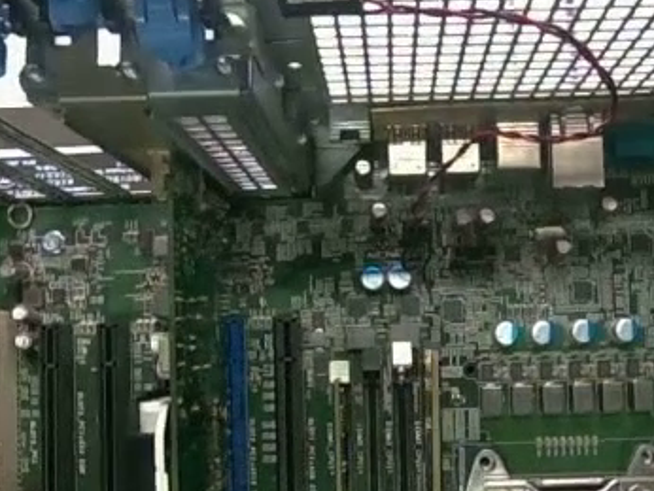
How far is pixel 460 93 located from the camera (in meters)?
0.23

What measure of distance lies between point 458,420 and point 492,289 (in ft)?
0.15

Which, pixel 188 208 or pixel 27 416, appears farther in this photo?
pixel 27 416

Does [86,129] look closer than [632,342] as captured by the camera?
Yes

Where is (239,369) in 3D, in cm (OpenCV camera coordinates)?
(-3.0, 4.3, 26.0)

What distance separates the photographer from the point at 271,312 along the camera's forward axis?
0.873 feet

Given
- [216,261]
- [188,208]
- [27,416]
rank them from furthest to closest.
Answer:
[27,416], [216,261], [188,208]

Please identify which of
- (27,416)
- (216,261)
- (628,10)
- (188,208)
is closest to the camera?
(628,10)

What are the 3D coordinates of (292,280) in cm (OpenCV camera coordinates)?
(-1.2, 1.3, 26.7)

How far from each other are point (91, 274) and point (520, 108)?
15.9 cm

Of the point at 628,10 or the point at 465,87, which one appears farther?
the point at 465,87

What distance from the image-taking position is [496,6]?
0.548ft

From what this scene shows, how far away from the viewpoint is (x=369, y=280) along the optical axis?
25.7cm

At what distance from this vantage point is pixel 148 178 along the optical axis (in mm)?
236

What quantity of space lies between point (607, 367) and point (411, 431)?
0.237 ft

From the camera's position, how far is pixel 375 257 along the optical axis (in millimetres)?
266

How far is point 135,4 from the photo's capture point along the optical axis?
0.15 meters

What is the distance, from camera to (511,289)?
0.852 ft

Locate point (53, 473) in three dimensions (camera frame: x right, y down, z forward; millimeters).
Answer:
(-94, 79, 261)

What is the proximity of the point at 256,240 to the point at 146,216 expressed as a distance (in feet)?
0.13

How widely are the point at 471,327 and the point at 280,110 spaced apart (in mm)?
105

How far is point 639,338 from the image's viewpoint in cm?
25.3

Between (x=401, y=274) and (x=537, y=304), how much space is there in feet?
0.16
